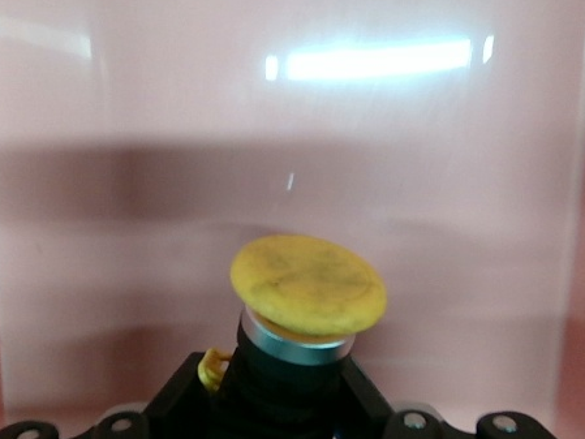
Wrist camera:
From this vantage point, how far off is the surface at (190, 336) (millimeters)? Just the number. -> 197
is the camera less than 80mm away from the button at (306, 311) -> no
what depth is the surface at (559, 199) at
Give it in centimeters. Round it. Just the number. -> 18
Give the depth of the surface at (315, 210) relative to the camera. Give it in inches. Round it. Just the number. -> 7
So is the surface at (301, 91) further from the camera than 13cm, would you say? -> yes
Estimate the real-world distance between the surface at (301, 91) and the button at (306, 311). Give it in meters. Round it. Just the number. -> 0.09
